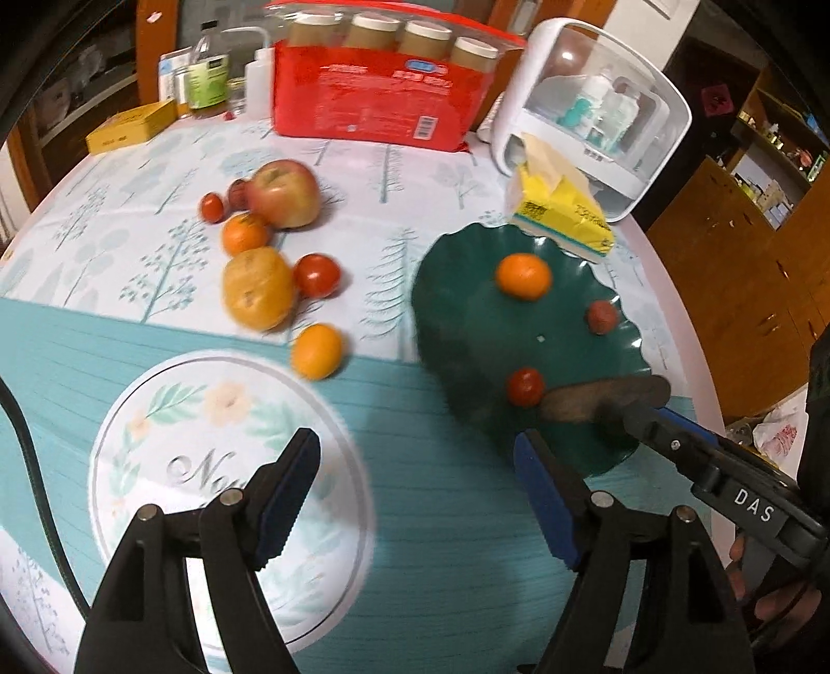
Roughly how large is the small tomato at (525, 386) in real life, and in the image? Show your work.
Real size: about 2.7 cm
Opposite edges: (525, 368), (525, 408)
Size in pixels = 408 - 368 = 40 px
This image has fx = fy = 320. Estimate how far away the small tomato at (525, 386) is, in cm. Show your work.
Depth = focal length * real size / size in pixels = 320 * 2.7 / 40 = 21.6 cm
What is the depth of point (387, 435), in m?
0.196
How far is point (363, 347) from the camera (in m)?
0.222
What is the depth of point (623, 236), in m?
0.441
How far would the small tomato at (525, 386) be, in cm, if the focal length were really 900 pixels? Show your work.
Depth = focal length * real size / size in pixels = 900 * 2.7 / 40 = 60.8 cm
